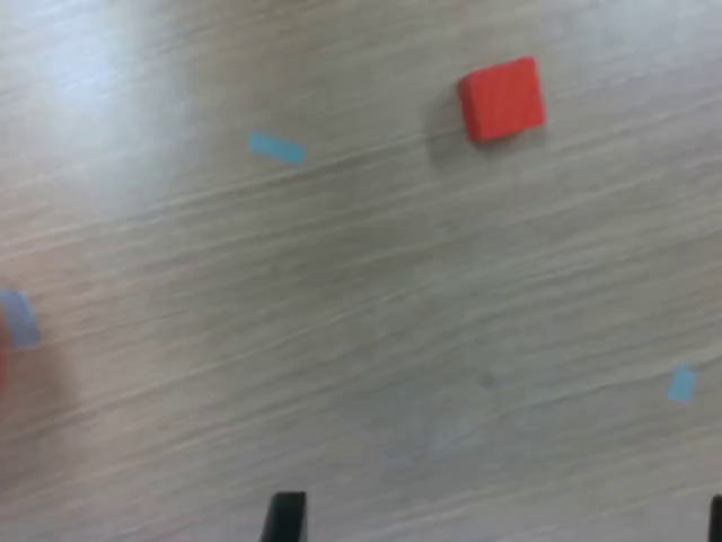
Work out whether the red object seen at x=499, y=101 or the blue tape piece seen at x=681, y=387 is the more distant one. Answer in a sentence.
The blue tape piece is deeper.
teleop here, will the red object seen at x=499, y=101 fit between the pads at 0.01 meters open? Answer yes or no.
No.
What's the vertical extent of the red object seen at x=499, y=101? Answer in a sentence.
It stands 0.026 meters high.
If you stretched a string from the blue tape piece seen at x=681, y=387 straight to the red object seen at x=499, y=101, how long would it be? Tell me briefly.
Just about 0.158 meters.
